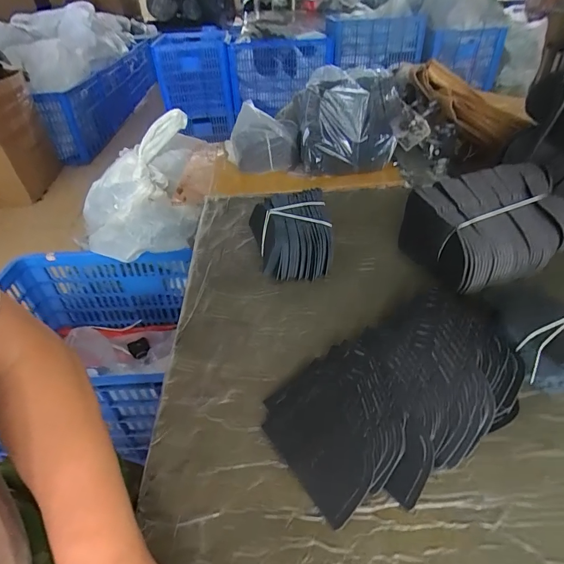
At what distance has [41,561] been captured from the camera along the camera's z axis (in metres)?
0.296

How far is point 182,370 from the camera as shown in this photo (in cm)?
42.7

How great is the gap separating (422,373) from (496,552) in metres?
0.152

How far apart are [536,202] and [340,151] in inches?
14.77

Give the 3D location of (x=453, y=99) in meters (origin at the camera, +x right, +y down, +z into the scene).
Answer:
(0.340, -0.363, 0.755)

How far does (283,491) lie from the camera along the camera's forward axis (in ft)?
1.092

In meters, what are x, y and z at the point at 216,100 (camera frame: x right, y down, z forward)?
(-0.438, -1.209, 2.535)

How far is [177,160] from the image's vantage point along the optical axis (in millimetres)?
1006

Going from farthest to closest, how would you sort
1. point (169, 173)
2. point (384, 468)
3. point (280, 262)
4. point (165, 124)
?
1. point (169, 173)
2. point (165, 124)
3. point (280, 262)
4. point (384, 468)

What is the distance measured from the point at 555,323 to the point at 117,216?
0.931m

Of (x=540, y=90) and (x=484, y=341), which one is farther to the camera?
(x=540, y=90)

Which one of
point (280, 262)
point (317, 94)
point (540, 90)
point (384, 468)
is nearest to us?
point (384, 468)

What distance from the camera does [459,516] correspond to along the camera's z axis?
31.9 cm

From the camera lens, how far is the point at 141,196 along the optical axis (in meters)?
0.957

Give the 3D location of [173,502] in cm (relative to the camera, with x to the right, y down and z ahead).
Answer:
(-9.3, 18.9, 32.5)

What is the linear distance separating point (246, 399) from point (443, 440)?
0.637 feet

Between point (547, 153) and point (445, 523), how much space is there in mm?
583

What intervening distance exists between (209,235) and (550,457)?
53.4 centimetres

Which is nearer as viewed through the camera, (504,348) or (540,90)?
(504,348)

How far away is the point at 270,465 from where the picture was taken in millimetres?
350

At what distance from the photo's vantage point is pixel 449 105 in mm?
766

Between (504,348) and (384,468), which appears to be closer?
(384,468)

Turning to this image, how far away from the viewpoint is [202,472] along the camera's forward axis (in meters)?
0.345
